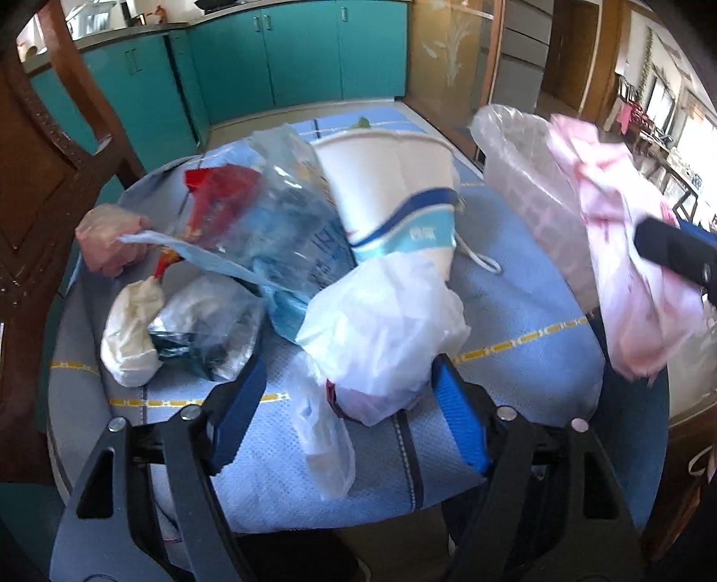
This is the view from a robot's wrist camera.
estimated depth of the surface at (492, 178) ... 226 mm.
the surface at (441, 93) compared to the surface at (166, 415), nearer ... The surface at (166, 415).
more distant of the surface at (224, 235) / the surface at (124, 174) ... The surface at (124, 174).
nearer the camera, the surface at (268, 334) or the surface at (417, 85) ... The surface at (268, 334).
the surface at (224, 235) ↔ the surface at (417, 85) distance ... 1733 mm.
